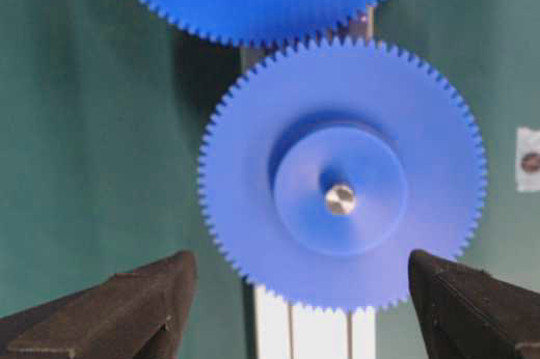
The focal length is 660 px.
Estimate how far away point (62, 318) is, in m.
0.113
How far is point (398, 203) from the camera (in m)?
0.277
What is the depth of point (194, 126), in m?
0.341
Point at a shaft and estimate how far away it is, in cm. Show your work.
Pixel: (340, 200)
Edge pixels: (340, 183), (340, 214)
Apparent span = 214 − 183 = 31 px
Actual span ≈ 1.3 cm
Depth = focal length × actual span / apparent span = 660 × 1.3 / 31 = 27.7 cm
